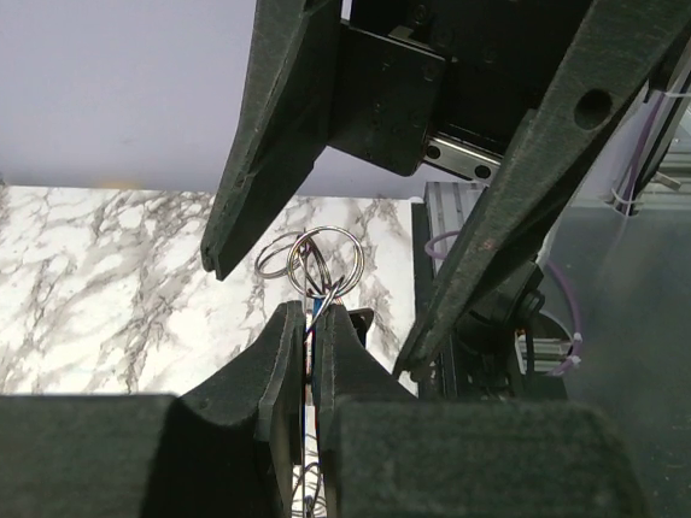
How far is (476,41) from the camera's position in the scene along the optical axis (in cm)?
13.8

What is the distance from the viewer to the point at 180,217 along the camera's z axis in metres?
0.724

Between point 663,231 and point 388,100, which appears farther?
point 663,231

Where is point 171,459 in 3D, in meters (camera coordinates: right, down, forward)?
(-0.013, 0.015, 0.035)

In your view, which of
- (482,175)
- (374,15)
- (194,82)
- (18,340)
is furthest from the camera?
(194,82)

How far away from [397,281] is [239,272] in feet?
0.698

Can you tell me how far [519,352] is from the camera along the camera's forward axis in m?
0.527

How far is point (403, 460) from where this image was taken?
0.031 meters

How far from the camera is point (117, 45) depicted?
25.52 inches

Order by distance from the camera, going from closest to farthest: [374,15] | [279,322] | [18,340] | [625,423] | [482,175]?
[279,322] → [374,15] → [482,175] → [625,423] → [18,340]

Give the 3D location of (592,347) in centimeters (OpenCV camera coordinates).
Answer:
(28.5, 10.2, 54.8)

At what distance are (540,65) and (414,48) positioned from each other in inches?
1.52

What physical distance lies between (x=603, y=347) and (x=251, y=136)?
0.545 metres

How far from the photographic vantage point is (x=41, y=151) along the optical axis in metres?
0.775

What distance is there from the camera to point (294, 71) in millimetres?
132

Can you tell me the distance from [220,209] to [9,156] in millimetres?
858

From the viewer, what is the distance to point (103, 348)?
1.803 ft

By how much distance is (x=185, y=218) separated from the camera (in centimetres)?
72.2

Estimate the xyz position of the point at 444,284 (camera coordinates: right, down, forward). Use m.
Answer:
(0.025, 0.007, 0.121)

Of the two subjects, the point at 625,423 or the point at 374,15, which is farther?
the point at 625,423

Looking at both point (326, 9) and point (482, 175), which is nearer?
point (326, 9)

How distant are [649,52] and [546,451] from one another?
0.098 meters

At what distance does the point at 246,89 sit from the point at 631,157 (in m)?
0.714
